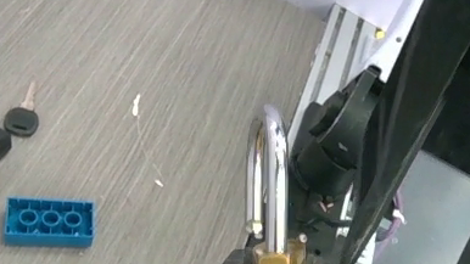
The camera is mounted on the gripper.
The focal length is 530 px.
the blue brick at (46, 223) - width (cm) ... 3.7
